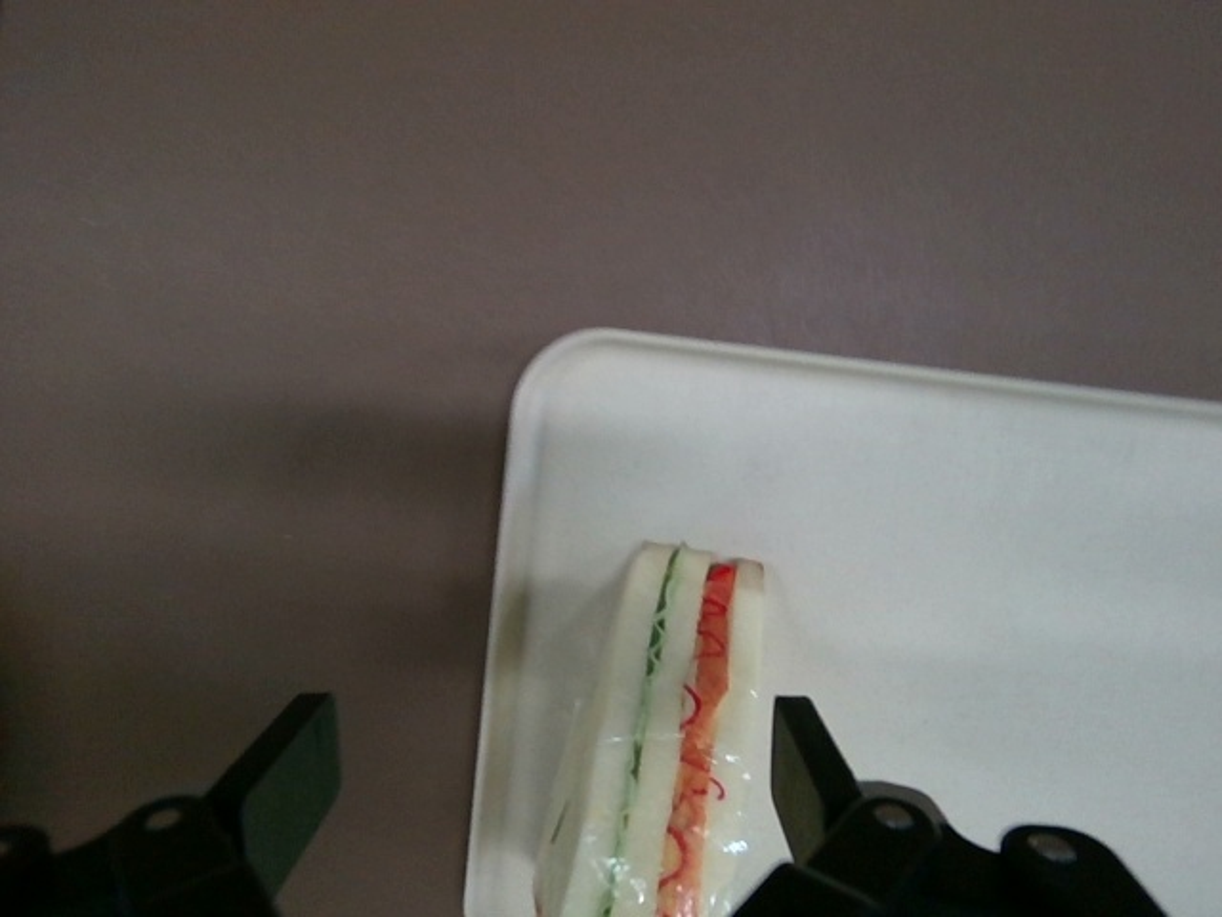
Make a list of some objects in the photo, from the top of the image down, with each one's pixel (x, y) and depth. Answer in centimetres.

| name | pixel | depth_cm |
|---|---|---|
| white tray | [999, 600] | 28.8 |
| wrapped sandwich | [644, 816] | 22.4 |

